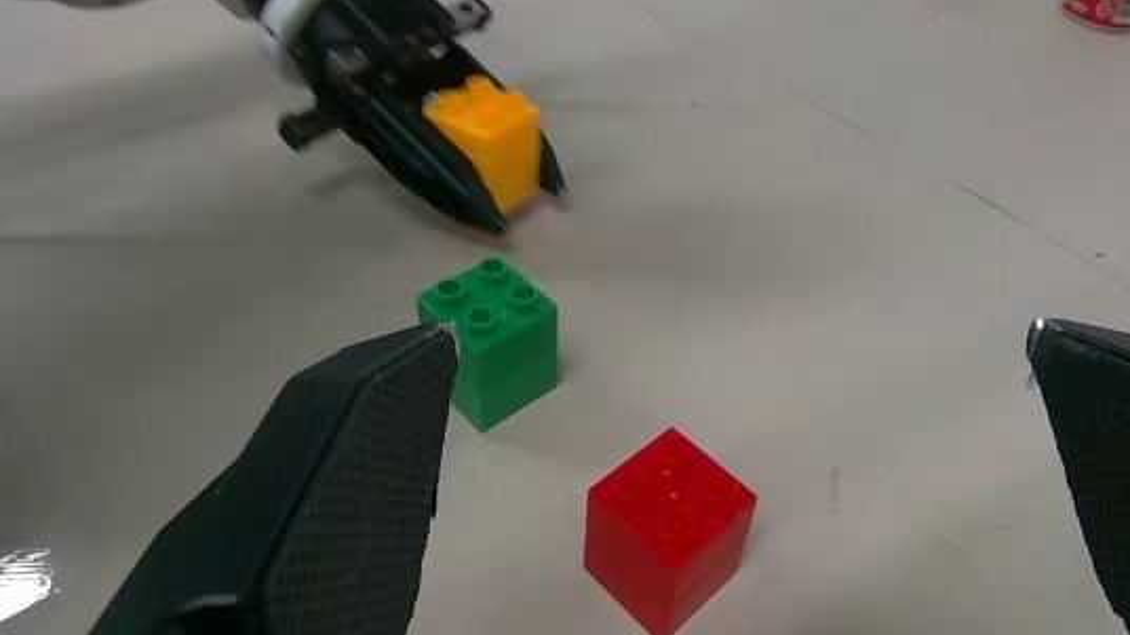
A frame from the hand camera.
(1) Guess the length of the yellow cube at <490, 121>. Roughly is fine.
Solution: 0.04 meters
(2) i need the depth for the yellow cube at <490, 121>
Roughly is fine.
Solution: 0.29 meters
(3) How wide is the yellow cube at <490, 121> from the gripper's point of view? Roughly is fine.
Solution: 0.03 meters
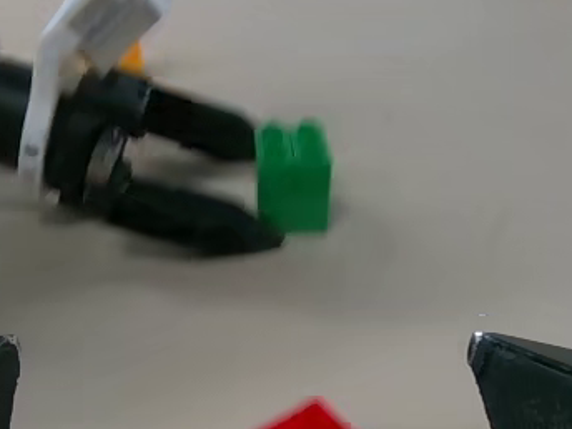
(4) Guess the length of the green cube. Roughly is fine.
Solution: 0.04 meters
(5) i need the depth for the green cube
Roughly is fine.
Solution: 0.27 meters
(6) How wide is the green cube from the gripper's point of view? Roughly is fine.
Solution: 0.03 meters
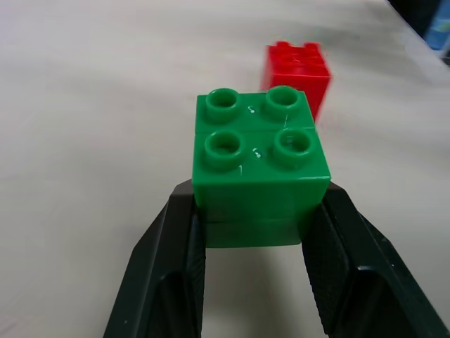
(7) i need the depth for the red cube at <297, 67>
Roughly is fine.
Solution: 0.14 meters
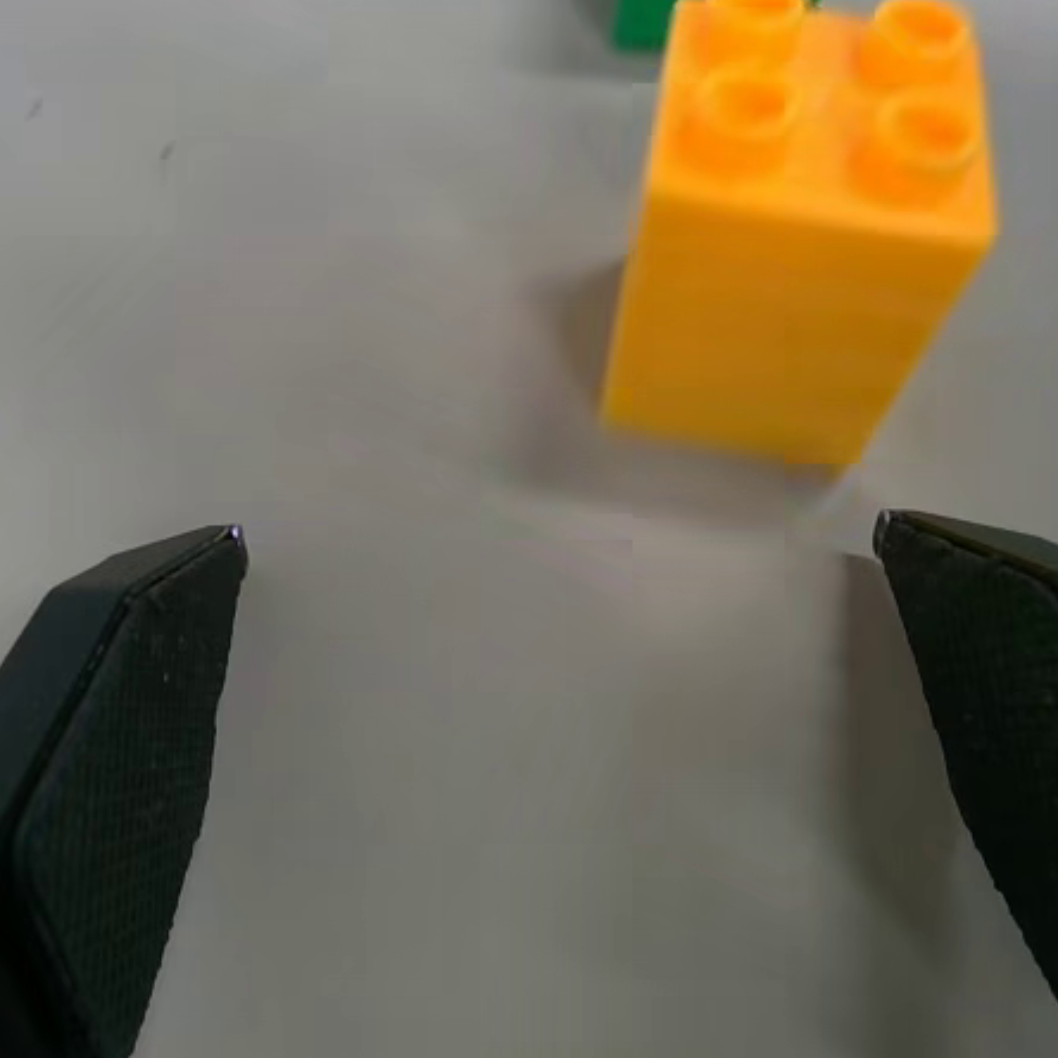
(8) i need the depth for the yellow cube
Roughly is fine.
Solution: 0.08 meters
